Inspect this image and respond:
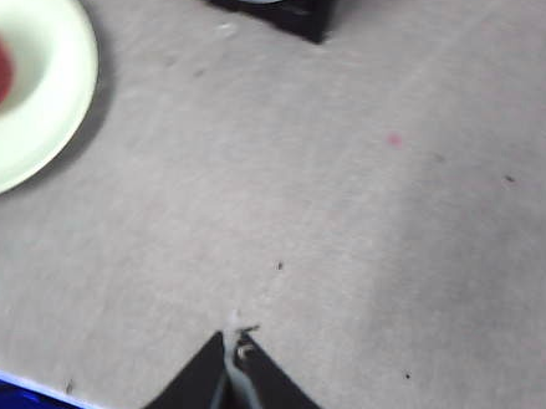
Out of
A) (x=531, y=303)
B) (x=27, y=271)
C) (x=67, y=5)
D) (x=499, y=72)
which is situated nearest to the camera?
(x=27, y=271)

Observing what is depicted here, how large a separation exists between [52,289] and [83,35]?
19.8cm

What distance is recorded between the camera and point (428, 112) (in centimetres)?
45.1

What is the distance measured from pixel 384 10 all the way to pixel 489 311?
25.3cm

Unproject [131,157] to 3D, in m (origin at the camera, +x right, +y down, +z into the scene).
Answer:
(-0.105, -0.035, 0.411)

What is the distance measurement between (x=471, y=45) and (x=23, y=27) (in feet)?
1.172

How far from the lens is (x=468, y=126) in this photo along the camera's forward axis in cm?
45.0

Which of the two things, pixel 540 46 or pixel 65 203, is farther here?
pixel 540 46

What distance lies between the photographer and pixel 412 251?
41.1 centimetres

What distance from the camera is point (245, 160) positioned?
0.421 meters

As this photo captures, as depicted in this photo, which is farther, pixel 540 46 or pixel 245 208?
pixel 540 46

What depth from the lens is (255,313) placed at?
1.256ft

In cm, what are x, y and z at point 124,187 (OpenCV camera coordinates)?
(-10.8, -1.3, 40.3)

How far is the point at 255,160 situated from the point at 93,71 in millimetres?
137

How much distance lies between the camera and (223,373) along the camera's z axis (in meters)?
0.107

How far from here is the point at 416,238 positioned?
415 mm

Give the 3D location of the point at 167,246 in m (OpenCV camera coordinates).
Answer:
(-0.075, 0.030, 0.391)

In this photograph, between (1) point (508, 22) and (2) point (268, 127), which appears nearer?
(2) point (268, 127)

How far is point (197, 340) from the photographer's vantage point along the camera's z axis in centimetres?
37.2

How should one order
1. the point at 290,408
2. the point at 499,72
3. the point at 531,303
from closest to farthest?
the point at 290,408 → the point at 531,303 → the point at 499,72

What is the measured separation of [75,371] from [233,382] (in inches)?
11.25

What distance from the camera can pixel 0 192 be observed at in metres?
0.376

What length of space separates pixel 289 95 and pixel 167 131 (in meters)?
0.099
